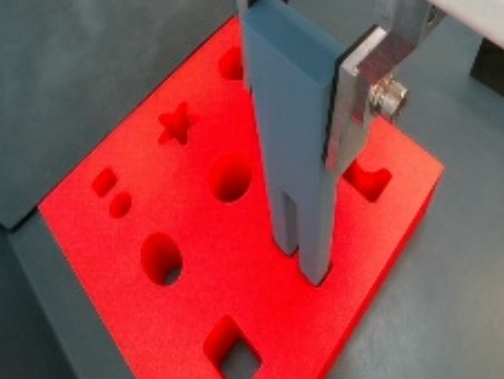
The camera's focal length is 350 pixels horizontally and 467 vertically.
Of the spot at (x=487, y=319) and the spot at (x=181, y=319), the spot at (x=181, y=319) is higher.
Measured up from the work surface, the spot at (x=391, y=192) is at 0.048 metres.
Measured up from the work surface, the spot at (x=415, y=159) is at 0.048 metres.
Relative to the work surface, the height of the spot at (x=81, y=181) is 0.049 metres.
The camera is 0.275 metres above the work surface.
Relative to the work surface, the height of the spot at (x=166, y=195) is 0.049 metres.
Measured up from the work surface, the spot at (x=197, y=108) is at 0.049 metres.
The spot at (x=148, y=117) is 0.049 metres above the work surface.
